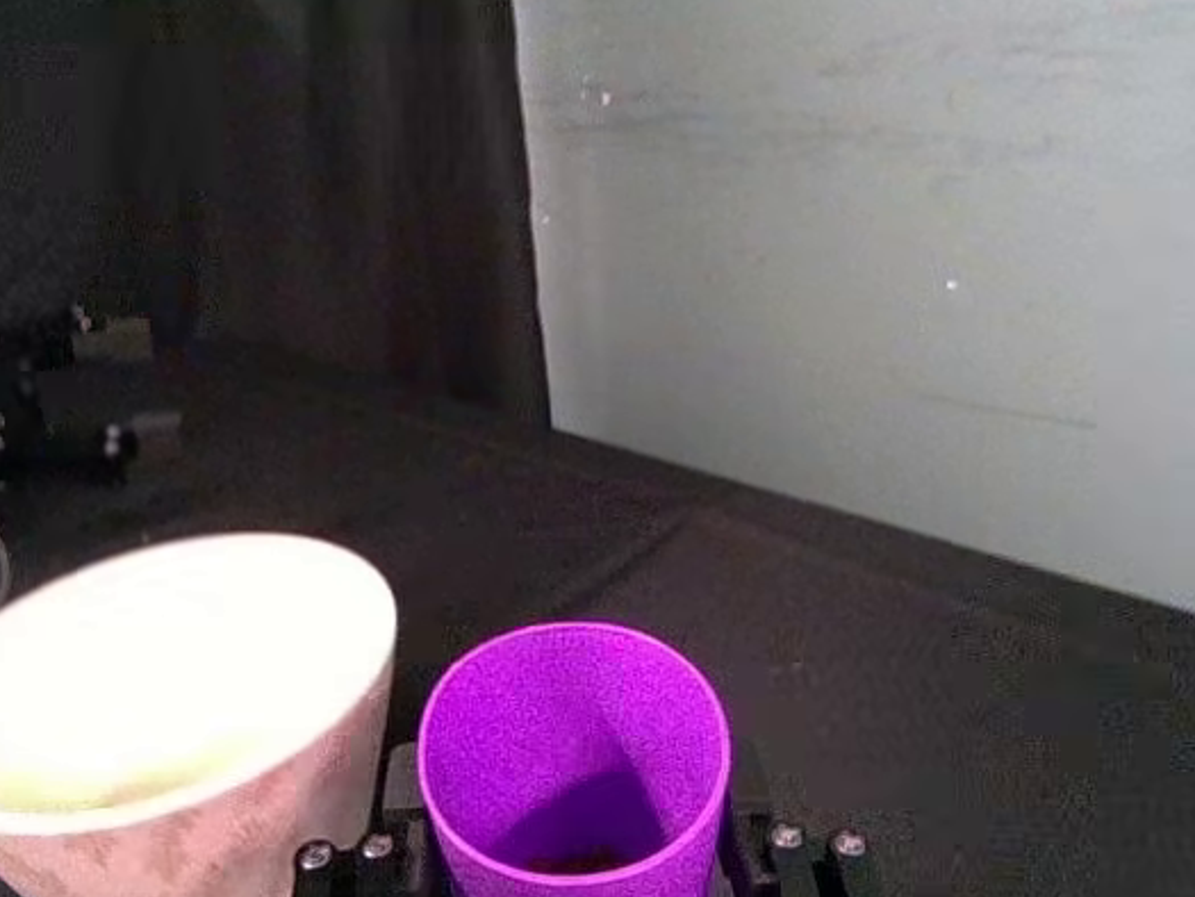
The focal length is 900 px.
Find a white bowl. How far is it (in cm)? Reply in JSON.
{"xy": [151, 866], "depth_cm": 20.4}
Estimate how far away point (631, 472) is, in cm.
50.0
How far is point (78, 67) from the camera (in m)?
0.704
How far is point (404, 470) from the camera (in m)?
0.535
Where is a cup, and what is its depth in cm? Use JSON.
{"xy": [572, 775], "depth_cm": 17.3}
